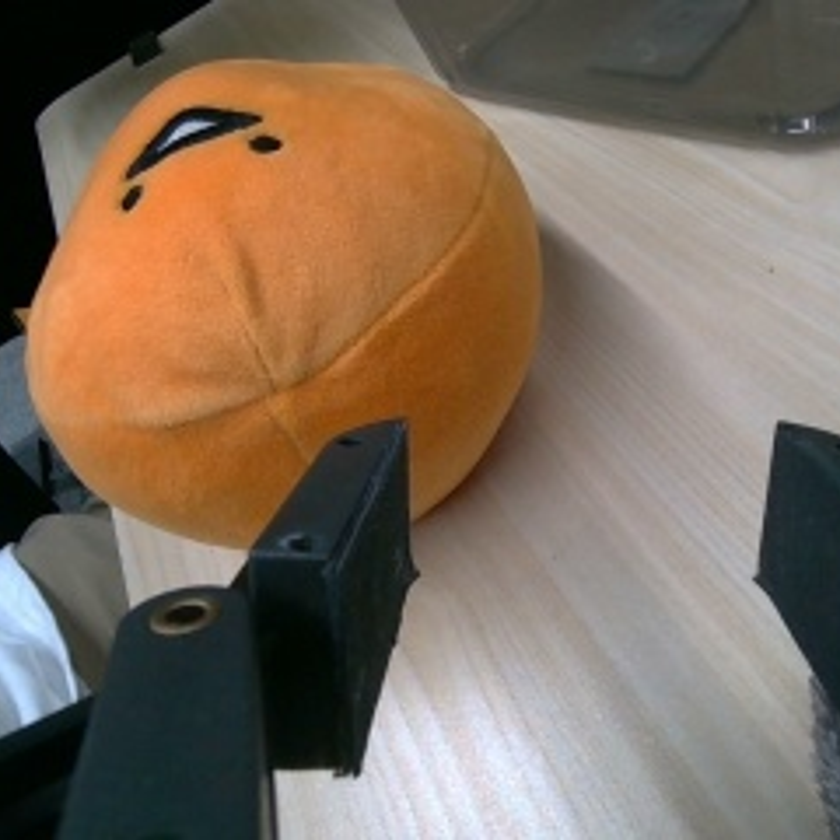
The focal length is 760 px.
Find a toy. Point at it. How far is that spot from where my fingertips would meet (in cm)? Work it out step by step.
Where the fingertips would meet: at (573, 465), depth ≈ 11.2 cm
Toy: at (281, 278), depth ≈ 13.7 cm
Ahead = object depth - fingertip depth = 13.7 - 11.2 = 2.5 cm
Right of the fingertips ≈ -5.1 cm
Down from the fingertips ≈ -3.2 cm
Straight-line distance = √(ahead² + right² + down²) = √(2.5² + (-5.1)² + (-3.2)²) = 6.5 cm
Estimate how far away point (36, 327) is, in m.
0.151
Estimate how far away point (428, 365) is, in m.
0.151
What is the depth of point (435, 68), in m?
0.340
